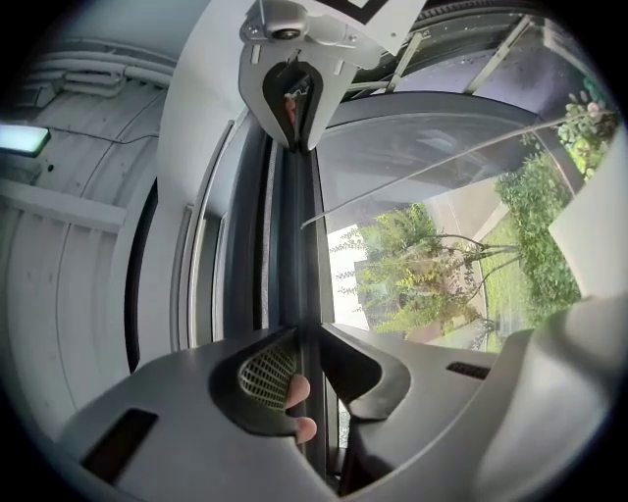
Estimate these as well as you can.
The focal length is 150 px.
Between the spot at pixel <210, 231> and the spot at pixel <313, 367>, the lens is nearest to the spot at pixel <313, 367>.
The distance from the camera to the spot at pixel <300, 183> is 0.14 m.
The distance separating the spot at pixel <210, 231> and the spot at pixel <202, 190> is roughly 0.59 m.
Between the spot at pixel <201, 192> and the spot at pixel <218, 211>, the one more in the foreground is the spot at pixel <201, 192>.
